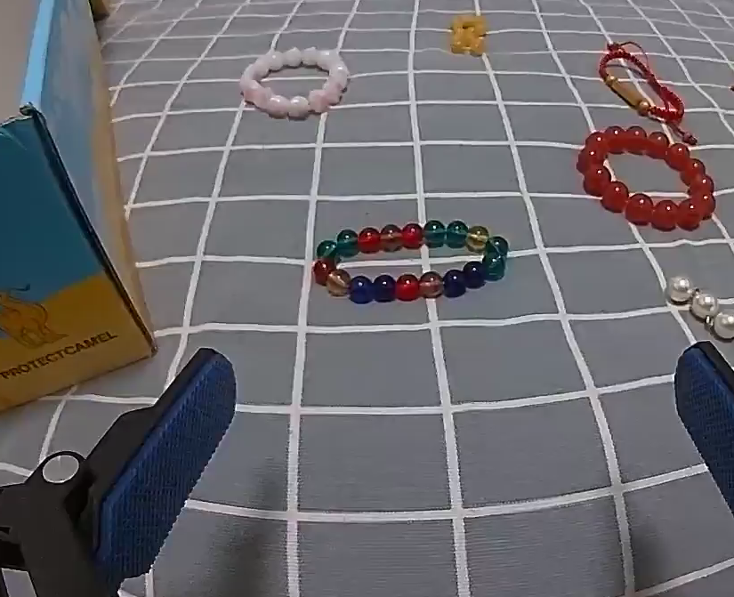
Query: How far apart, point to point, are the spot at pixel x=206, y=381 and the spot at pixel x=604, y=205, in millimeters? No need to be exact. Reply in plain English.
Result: 205 millimetres
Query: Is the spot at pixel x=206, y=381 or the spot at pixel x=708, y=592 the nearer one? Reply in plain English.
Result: That's the spot at pixel x=206, y=381.
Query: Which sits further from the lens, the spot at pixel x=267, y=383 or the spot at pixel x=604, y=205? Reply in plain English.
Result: The spot at pixel x=604, y=205 lies farther out.
